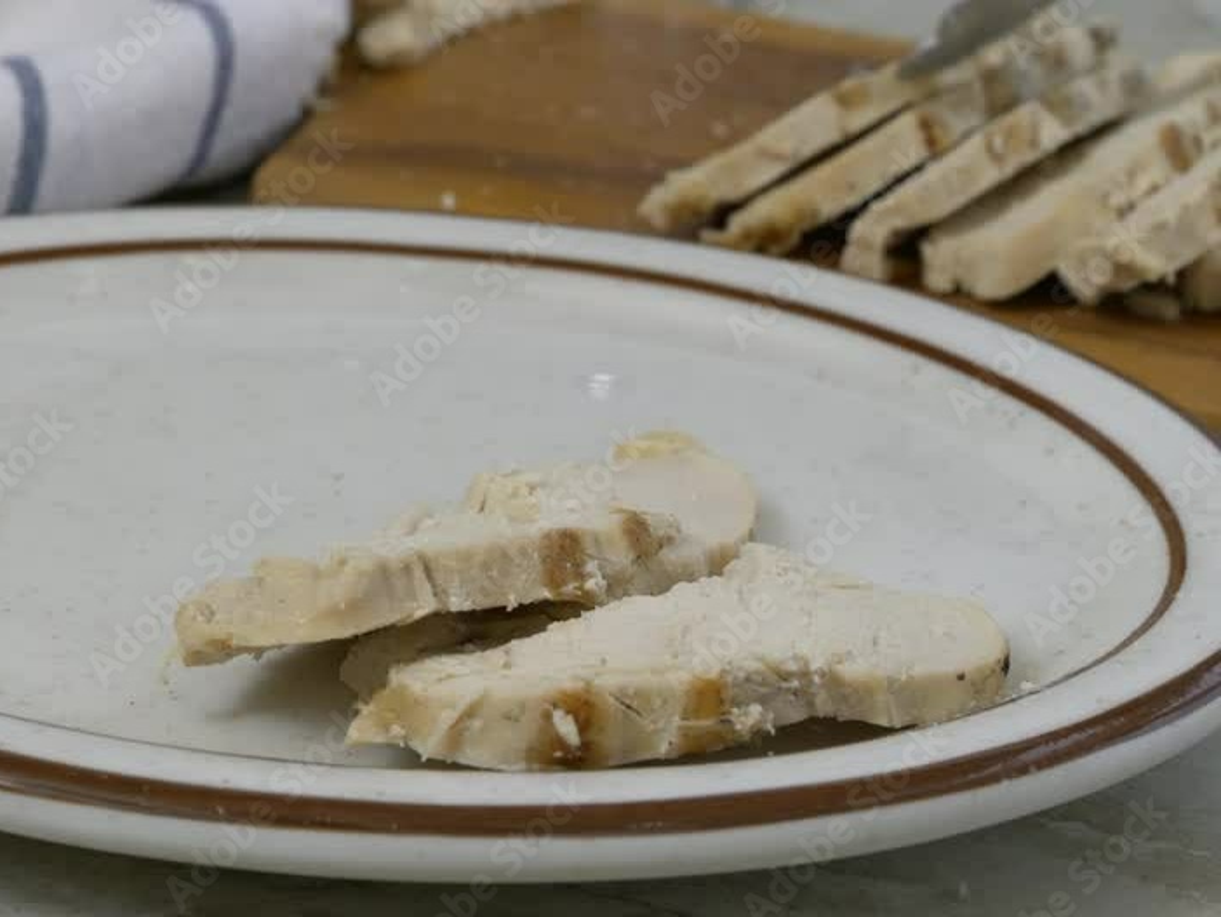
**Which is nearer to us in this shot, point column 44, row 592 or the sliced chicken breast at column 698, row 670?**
I'd say the sliced chicken breast at column 698, row 670.

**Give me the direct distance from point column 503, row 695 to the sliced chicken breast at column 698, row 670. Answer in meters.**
It comes to 0.030 metres.

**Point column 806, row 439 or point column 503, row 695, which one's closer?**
I'd say point column 503, row 695.

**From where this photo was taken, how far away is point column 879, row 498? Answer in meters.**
Roughly 0.604 metres from the viewpoint.

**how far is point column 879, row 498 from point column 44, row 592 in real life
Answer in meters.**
Close to 0.150 metres.

